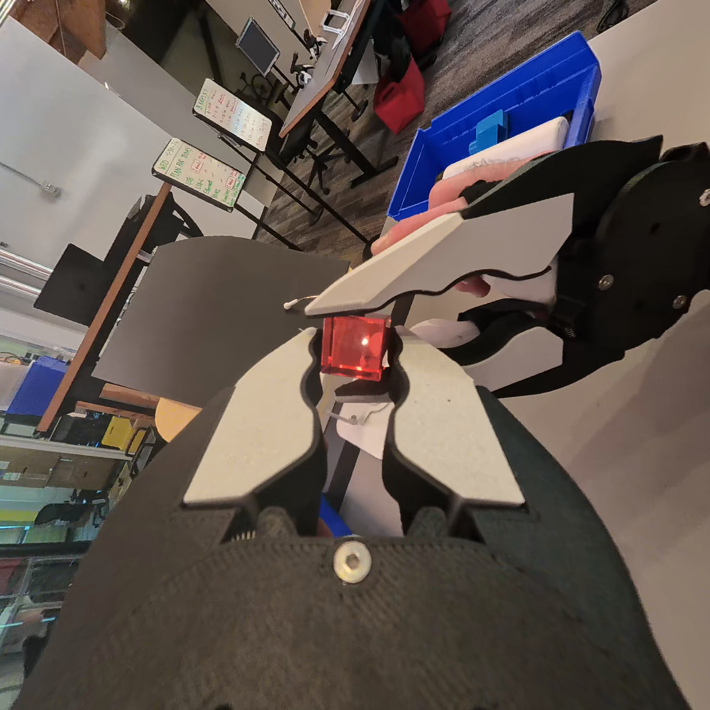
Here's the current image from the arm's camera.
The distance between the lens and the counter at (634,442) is 300mm.
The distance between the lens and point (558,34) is 1586mm.
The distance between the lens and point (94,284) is 1410mm.
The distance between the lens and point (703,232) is 114mm.
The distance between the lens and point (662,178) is 102mm.
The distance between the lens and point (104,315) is 1257mm.
